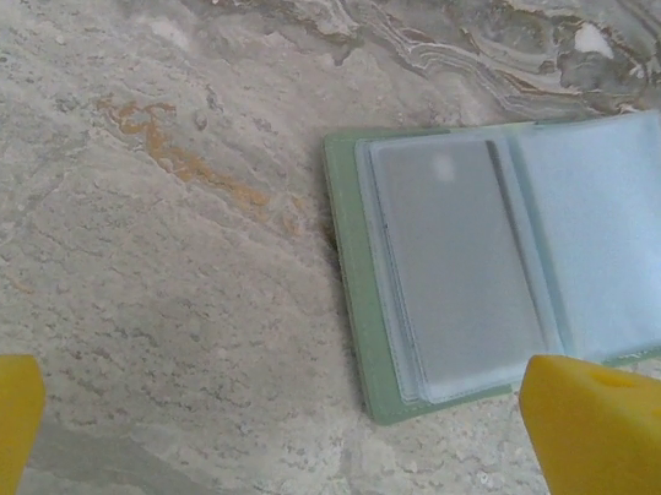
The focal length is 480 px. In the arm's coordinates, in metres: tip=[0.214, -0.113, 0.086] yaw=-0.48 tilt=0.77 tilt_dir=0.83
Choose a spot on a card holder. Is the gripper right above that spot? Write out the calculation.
Card holder: at (477, 275)
Going straight down, the gripper lands at: (230, 366)
Error right in the image ≈ 0.092 m
Error up in the image ≈ 0.032 m
Image right, in the arm's axes = (cos(yaw), sin(yaw)) = (cos(-0.48), sin(-0.48)) = (0.887, -0.462)
Image up, in the arm's axes = (-sin(yaw), cos(yaw)) = (0.462, 0.887)
Move = error right × image right + error up × image up = 0.092 × (0.887, -0.462) + 0.032 × (0.462, 0.887) = (0.096, -0.014) m
Goal = tip + move = (0.214, -0.113) + (0.096, -0.014) = (0.310, -0.127) m
Length of the move = √(0.096² + (-0.014)²) = 0.097 m
Lined up (within 0.02 m)? 0.097 ≥ 0.02, so no
